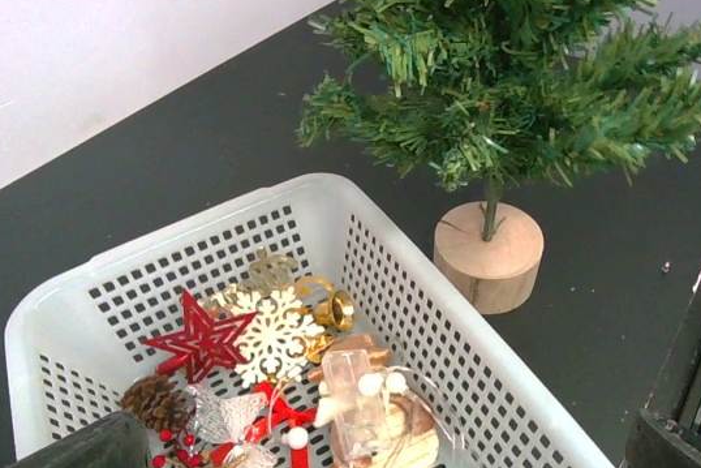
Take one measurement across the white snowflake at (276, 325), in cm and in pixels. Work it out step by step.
Actual size ≈ 7.1 cm
Edges: (271, 292), (284, 378)
Size in the image = √((284 − 271)² + (378 − 292)²) = 87 px
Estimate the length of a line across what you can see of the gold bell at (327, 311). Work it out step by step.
Actual size ≈ 3.5 cm
Edges: (313, 311), (353, 311)
Size in the image = 353 − 313 = 40 px
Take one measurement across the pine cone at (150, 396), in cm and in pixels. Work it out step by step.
Actual size ≈ 4.6 cm
Edges: (133, 383), (184, 422)
Size in the image = √((184 − 133)² + (422 − 383)²) = 64 px
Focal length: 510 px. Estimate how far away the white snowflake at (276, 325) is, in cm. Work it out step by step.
Depth = focal length × actual size ÷ size in the image = 510 × 7.1 ÷ 87 = 41.6 cm
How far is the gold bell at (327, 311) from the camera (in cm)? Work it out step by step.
Depth = focal length × actual size ÷ size in the image = 510 × 3.5 ÷ 40 = 44.6 cm
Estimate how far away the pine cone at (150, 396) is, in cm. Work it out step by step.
Depth = focal length × actual size ÷ size in the image = 510 × 4.6 ÷ 64 = 36.7 cm
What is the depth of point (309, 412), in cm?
38.6
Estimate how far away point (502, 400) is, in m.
0.309
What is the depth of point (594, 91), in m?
0.273
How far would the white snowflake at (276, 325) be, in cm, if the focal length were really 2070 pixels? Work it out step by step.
Depth = focal length × actual size ÷ size in the image = 2070 × 7.1 ÷ 87 = 168.9 cm
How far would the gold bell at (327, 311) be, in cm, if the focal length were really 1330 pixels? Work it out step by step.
Depth = focal length × actual size ÷ size in the image = 1330 × 3.5 ÷ 40 = 116.4 cm
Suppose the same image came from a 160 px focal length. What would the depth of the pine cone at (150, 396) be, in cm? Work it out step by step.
Depth = focal length × actual size ÷ size in the image = 160 × 4.6 ÷ 64 = 11.5 cm
